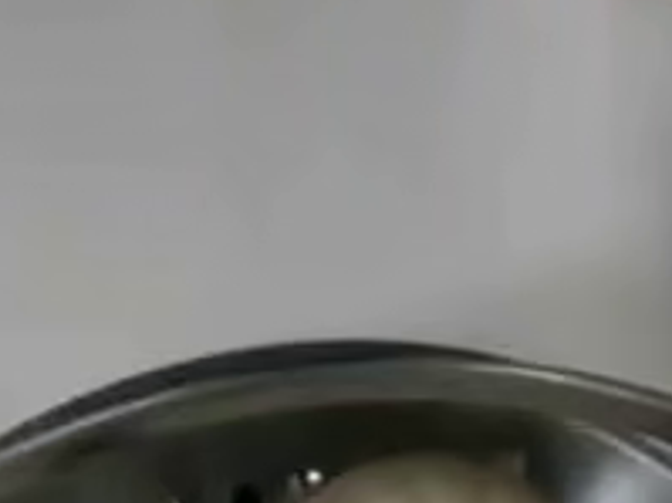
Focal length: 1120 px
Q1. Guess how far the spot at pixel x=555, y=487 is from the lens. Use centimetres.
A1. 24.1 centimetres

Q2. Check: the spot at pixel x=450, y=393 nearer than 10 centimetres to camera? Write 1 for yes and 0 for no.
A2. 0

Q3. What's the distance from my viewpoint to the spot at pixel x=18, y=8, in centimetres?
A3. 38.7 centimetres

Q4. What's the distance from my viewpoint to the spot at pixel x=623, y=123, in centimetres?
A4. 41.6 centimetres

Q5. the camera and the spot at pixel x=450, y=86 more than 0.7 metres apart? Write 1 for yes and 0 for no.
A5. 0

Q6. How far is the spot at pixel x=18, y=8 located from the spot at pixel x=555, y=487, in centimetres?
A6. 24.7 centimetres

